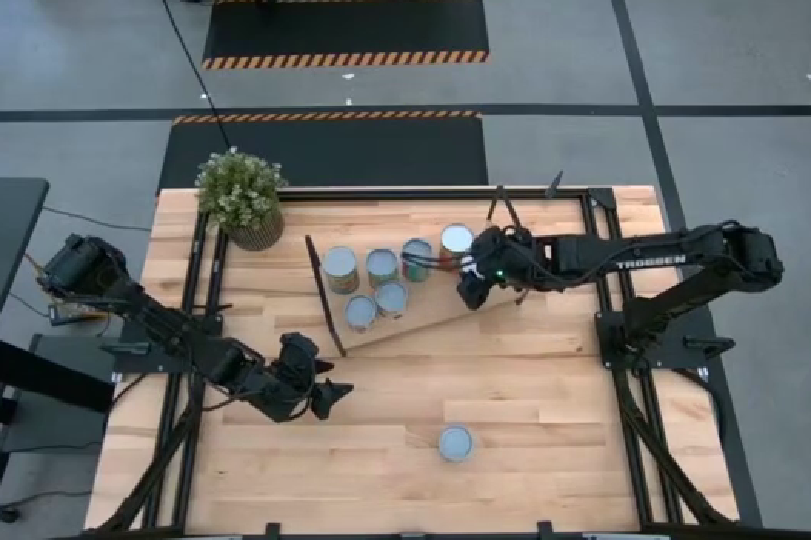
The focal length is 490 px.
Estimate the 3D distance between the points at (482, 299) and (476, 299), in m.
0.01
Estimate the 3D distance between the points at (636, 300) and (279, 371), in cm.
65.5
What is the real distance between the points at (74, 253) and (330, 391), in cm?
42.9
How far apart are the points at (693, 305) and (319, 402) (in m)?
0.64
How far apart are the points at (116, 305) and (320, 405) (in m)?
0.34
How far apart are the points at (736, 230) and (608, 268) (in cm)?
18.2
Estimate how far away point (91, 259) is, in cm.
69.2
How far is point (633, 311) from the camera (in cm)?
90.5
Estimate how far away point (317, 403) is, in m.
0.82
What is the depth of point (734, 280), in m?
0.68
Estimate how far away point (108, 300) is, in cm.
66.9
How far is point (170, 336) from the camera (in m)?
0.72
